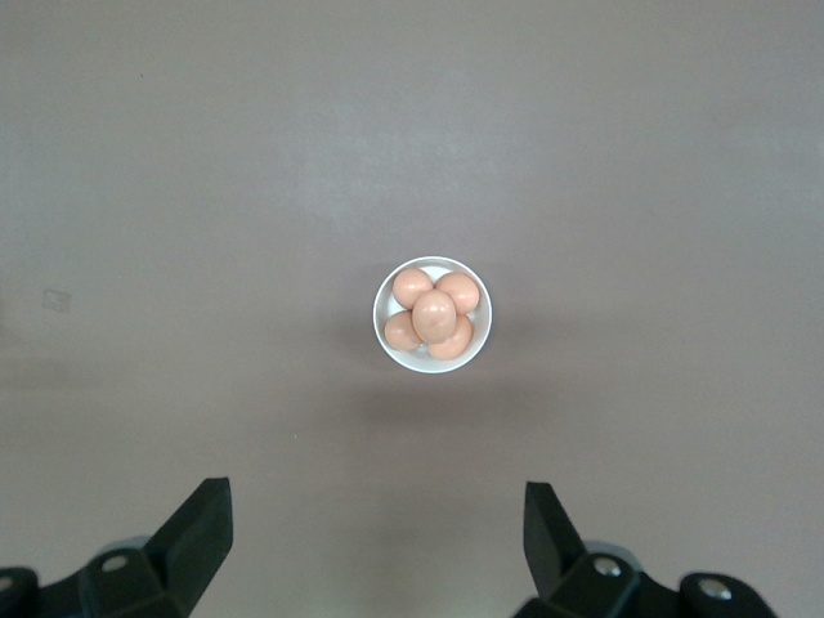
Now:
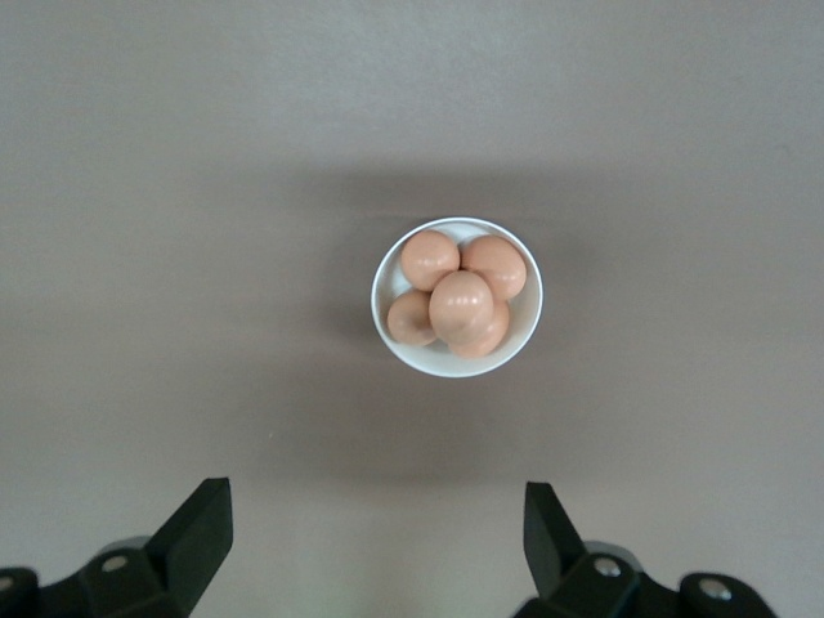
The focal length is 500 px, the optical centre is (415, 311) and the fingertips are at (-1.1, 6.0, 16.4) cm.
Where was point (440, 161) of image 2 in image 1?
[419, 224]
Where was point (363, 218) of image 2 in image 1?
[368, 265]
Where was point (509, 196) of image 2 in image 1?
[467, 247]
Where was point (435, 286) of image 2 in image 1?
[416, 302]
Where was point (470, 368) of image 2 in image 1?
[444, 366]
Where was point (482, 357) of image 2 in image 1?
[452, 358]
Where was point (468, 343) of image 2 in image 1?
[440, 343]
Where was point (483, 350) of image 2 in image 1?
[453, 353]
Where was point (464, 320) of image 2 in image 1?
[435, 320]
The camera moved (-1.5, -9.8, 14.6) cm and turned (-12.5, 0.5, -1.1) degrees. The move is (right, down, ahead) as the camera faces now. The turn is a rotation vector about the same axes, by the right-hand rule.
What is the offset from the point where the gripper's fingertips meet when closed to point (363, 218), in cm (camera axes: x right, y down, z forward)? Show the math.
Same point in image 1: (368, 265)
Lens distortion: small
Without the rotation = (368, 265) rotated by (12.5, -0.5, 1.1) degrees = (363, 150)
Parallax in y = 150 − 218 = -68 px
Pixels from centre = 150 − 311 = -161 px
Depth = (focal length × move down − pixels from centre × move ahead) ÷ parallax = (500 × (-9.8) − (-161) × 14.6) ÷ (-68) = (-4900 − (-2350.6)) ÷ (-68) = -2549.4 ÷ (-68) = 37.5 cm
Right of the camera = (x − centre x) × depth ÷ focal length = (363 − 415) × 37.5 ÷ 500 = -3.9 cm
Down from the camera = (y − centre y) × depth ÷ focal length = (218 − 311) × 37.5 ÷ 500 = -7.0 cm
From the fingertips = (right, down, depth) − fingertips = (-3.9, -7.0, 37.5) − (-1.1, 6.0, 16.4) = (-2.8, -13.0, 21.1) cm
Between the fingers? no
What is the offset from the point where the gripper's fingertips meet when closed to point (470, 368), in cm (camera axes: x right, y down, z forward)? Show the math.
Same point in image 1: (444, 366)
Lens distortion: small
Without the rotation = (444, 366) rotated by (12.5, -0.5, 1.1) degrees = (440, 257)
Parallax in y = 257 − 368 = -111 px
Pixels from centre = 257 − 311 = -54 px
Depth = (focal length × move down − pixels from centre × move ahead) ÷ parallax = (500 × (-9.8) − (-54) × 14.6) ÷ (-111) = (-4900 − (-788.4)) ÷ (-111) = -4111.6 ÷ (-111) = 37.0 cm
Right of the camera = (x − centre x) × depth ÷ focal length = (470 − 415) × 37.0 ÷ 500 = 4.1 cm
Down from the camera = (y − centre y) × depth ÷ focal length = (368 − 311) × 37.0 ÷ 500 = 4.2 cm
From the fingertips = (right, down, depth) − fingertips = (4.1, 4.2, 37.0) − (-1.1, 6.0, 16.4) = (5.2, -1.8, 20.6) cm
Between the fingers? no
